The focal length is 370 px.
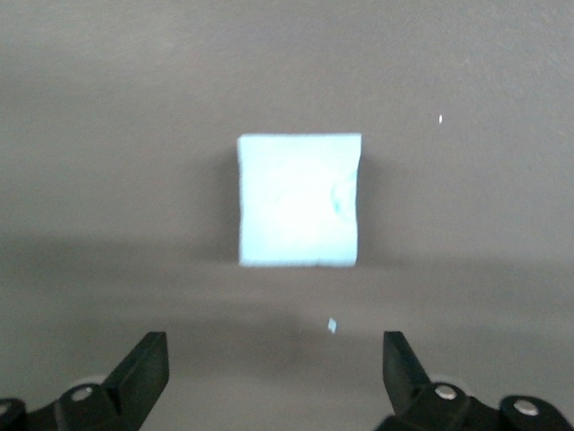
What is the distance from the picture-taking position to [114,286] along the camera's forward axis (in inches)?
9.99

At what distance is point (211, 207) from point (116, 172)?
6.6 cm

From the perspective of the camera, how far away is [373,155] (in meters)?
0.234

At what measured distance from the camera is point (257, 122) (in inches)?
9.13

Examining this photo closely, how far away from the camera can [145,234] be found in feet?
0.810

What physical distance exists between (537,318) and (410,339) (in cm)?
8.9

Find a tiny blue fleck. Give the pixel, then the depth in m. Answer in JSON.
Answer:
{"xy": [333, 323], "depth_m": 0.255}

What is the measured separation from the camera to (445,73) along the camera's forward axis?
0.223 meters

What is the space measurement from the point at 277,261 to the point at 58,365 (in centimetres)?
19.8

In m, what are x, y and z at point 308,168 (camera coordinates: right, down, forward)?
(0.010, -0.023, 0.178)

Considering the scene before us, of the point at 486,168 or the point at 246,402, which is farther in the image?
the point at 246,402

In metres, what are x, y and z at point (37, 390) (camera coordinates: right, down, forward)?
(-0.182, 0.128, 0.269)

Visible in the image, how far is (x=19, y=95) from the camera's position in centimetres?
23.3

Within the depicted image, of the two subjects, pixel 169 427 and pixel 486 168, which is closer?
pixel 486 168

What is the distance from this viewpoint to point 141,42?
0.225 m

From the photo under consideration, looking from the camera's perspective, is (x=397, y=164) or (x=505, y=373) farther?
(x=505, y=373)

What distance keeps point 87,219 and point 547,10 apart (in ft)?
1.037

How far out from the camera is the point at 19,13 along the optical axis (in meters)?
0.224
